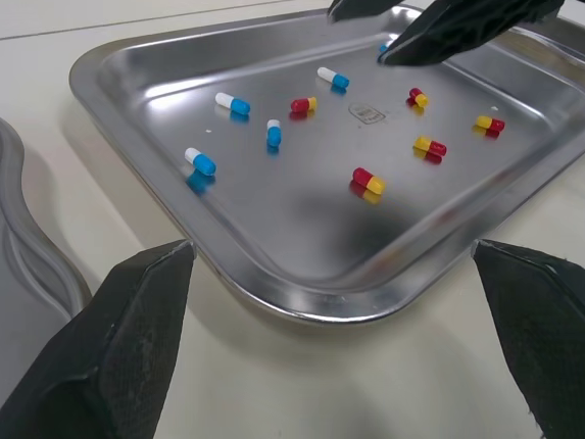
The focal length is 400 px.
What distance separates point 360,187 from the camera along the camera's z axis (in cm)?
20.7

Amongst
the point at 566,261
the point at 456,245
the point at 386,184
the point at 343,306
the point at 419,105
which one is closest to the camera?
the point at 566,261

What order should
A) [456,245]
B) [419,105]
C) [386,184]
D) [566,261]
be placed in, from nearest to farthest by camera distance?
[566,261] → [456,245] → [386,184] → [419,105]

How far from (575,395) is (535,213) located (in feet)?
0.570

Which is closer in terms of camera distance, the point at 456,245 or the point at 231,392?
the point at 231,392

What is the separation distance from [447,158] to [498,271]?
0.526 ft

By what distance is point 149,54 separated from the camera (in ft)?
0.759

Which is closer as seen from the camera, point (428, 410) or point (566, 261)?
point (566, 261)

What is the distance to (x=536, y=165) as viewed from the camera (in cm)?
20.1

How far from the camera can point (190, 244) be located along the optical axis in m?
0.102

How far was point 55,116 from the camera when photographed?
21.2 cm

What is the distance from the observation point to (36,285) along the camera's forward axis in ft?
0.467

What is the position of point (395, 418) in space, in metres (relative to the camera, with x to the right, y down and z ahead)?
(0.033, 0.064, 0.130)

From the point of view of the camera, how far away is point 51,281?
0.446 ft

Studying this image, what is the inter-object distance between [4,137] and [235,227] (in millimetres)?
97

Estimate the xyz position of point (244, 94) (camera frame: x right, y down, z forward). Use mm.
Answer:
(-30, -78, 252)

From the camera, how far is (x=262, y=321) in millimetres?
145

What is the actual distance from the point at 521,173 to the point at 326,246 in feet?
0.445

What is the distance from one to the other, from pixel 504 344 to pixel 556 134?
0.811 ft

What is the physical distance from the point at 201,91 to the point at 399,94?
0.453 feet

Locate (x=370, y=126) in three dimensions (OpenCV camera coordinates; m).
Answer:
(0.049, -0.058, 0.249)

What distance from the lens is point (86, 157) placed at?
0.633ft

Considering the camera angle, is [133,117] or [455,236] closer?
[455,236]
